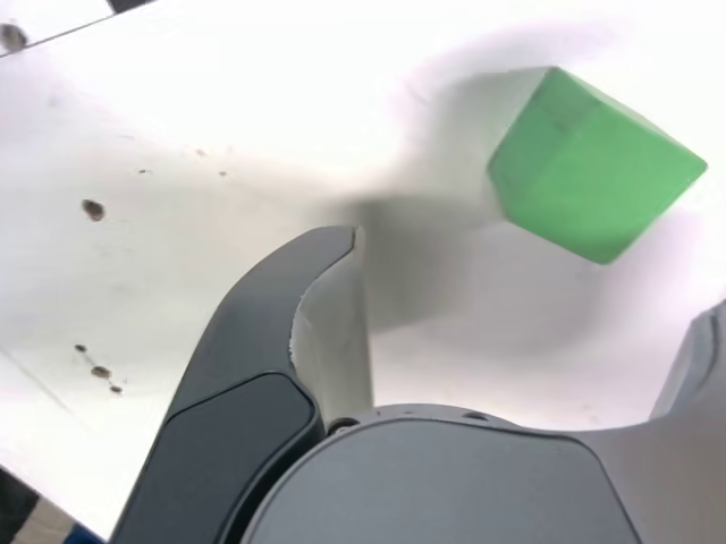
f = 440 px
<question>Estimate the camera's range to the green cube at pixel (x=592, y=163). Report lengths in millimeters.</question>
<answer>122 mm</answer>
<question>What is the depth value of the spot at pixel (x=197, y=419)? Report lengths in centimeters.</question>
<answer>6.9 cm</answer>
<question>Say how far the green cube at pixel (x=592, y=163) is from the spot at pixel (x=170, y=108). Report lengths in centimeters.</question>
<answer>14.3 cm</answer>
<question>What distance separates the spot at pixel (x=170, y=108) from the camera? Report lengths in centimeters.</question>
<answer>16.2 cm</answer>
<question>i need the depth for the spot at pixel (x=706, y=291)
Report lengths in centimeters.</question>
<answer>19.1 cm</answer>
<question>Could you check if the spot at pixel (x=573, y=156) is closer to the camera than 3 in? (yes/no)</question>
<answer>no</answer>
